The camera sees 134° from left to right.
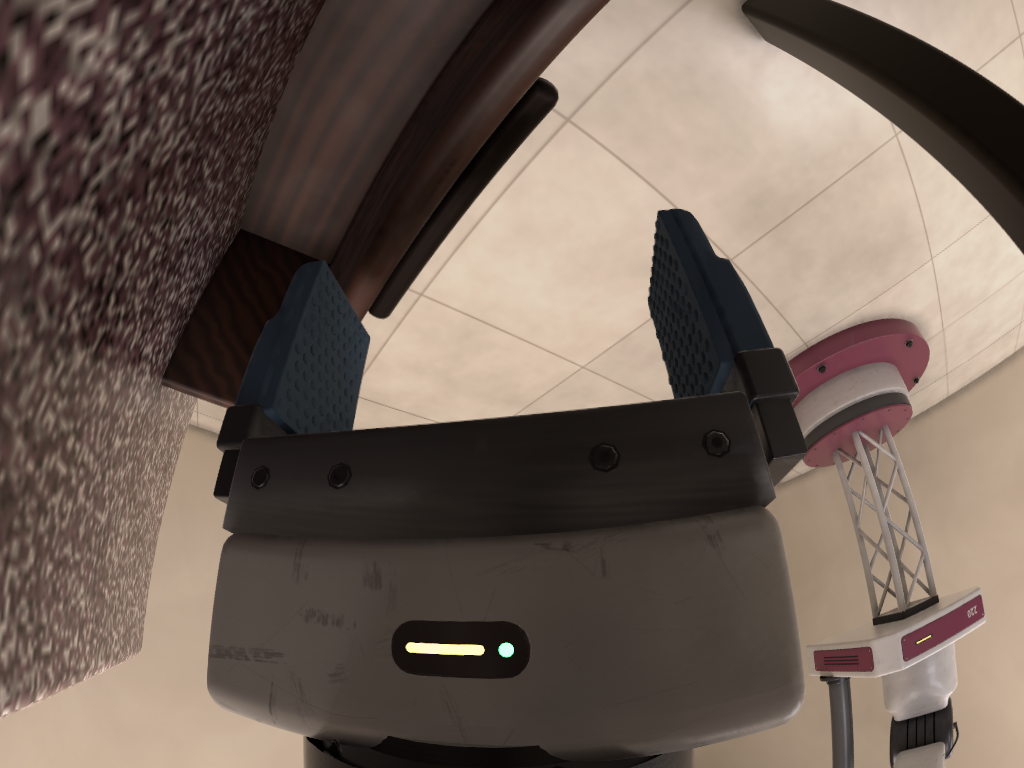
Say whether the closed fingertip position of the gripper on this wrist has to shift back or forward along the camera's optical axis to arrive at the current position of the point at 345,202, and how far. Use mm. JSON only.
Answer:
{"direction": "forward", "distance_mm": 176}

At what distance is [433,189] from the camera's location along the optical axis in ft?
0.422

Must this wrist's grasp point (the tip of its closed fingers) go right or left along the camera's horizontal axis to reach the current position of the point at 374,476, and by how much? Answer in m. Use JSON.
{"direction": "left", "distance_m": 0.017}

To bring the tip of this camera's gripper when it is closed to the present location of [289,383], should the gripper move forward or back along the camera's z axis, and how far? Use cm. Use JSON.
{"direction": "back", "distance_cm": 3.1}

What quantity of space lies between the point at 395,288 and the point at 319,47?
174 mm

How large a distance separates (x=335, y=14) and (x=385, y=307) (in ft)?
0.629

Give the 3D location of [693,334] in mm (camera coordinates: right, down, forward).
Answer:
(41, -11, 92)

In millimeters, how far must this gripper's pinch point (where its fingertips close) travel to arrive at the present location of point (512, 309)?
582

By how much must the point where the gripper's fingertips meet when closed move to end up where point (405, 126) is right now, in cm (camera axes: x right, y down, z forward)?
(-6.7, -14.4, 12.9)

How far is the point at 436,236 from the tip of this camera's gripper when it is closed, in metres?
0.083

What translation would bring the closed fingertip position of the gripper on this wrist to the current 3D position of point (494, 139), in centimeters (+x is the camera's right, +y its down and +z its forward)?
(-0.2, -6.6, 2.8)

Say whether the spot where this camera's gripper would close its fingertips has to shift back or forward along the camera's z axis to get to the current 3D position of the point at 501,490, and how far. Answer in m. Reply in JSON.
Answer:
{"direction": "back", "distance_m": 0.064}

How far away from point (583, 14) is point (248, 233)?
0.337m

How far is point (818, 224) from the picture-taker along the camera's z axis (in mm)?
535

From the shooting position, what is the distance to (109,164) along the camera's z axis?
75 millimetres

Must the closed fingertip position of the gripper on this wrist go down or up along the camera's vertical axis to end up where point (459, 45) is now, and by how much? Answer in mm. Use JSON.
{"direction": "up", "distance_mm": 176}

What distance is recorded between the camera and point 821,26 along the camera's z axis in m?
0.204

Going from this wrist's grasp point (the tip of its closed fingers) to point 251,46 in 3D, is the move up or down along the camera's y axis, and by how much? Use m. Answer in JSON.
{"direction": "up", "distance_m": 0.116}

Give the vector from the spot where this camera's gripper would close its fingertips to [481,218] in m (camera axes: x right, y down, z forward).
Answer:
(-0.035, -0.189, 0.425)

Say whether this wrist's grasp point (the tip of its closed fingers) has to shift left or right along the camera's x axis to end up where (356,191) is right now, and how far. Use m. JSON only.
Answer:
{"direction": "left", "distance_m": 0.113}
